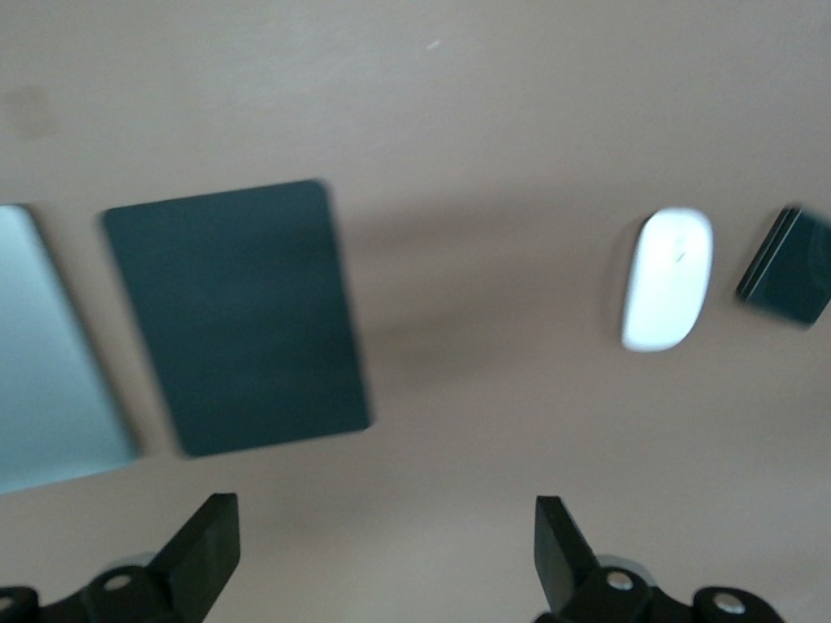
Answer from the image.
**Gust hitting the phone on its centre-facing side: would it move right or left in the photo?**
right

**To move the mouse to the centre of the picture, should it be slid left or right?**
left

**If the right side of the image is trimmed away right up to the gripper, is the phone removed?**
yes

